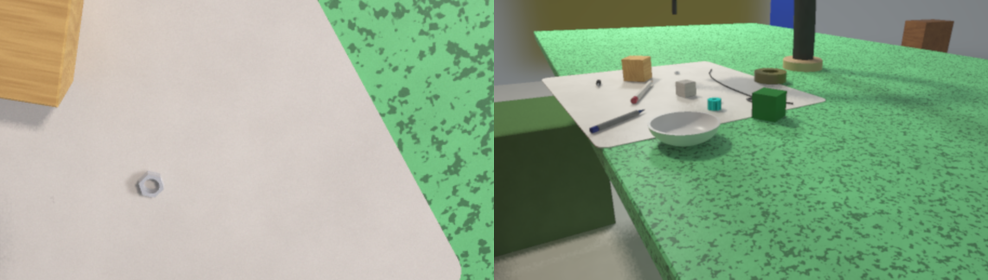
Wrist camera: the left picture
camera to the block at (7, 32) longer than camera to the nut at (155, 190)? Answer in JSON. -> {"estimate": false}
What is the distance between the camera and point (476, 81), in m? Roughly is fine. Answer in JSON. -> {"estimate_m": 0.26}
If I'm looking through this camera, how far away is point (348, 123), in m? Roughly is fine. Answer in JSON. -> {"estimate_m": 0.26}
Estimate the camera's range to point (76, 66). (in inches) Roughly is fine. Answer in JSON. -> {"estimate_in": 9}
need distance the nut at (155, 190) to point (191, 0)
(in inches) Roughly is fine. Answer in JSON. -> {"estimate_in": 3}
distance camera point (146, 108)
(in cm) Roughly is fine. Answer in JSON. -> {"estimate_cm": 24}
